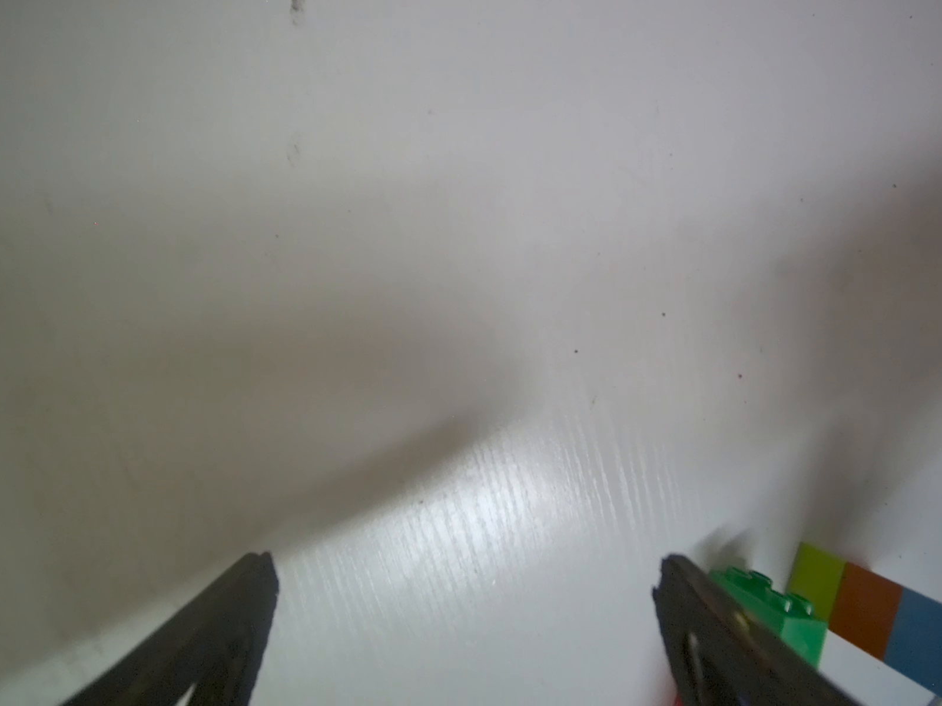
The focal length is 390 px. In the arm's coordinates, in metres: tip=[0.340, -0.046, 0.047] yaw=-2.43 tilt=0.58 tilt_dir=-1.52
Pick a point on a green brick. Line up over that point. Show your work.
Green brick: pixel (759, 601)
Where the gripper would land: (425, 515)
Gap right in the image ≈ 0.136 m
Gap up in the image ≈ -0.047 m
Image right, in the arm's axes = (cos(yaw), sin(yaw)) = (cos(-2.43), sin(-2.43)) = (-0.757, -0.653)
Image up, in the arm's axes = (-sin(yaw), cos(yaw)) = (0.653, -0.757)
Move = gap right × image right + gap up × image up = 0.136 × (-0.757, -0.653) + (-0.047) × (0.653, -0.757) = (-0.134, -0.053) m
Goal = tip + move = (0.340, -0.046) + (-0.134, -0.053) = (0.206, -0.099) m
Length of the move = √((-0.134)² + (-0.053)²) = 0.144 m
Already lined up (within 0.02 m)? 0.144 ≥ 0.02, so no
